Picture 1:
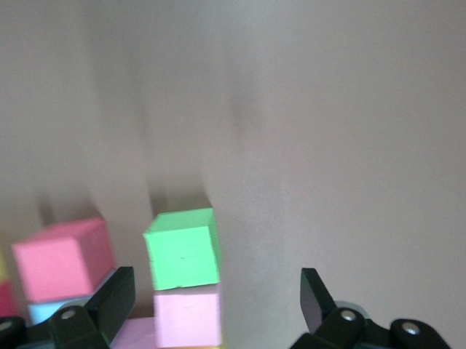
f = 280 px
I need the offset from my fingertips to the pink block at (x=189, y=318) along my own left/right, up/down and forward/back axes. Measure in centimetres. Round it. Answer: left by 3 cm / down by 8 cm / forward by 10 cm
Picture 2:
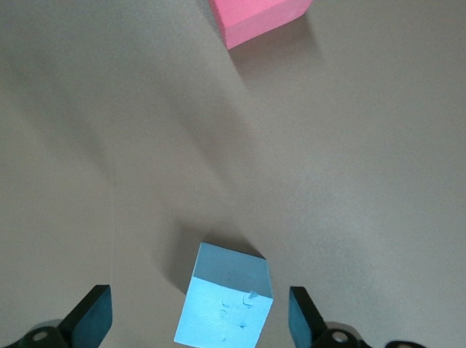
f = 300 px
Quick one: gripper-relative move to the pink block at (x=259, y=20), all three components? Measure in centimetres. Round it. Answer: right by 3 cm / up by 16 cm / forward by 3 cm
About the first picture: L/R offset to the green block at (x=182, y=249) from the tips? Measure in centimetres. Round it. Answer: left by 4 cm
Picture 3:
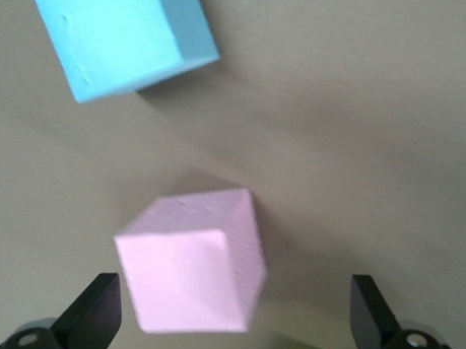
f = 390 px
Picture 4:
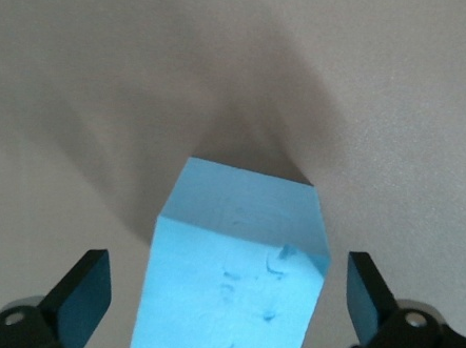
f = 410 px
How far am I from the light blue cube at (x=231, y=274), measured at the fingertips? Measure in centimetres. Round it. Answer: about 3 cm
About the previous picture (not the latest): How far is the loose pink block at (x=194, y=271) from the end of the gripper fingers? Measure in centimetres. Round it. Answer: about 5 cm
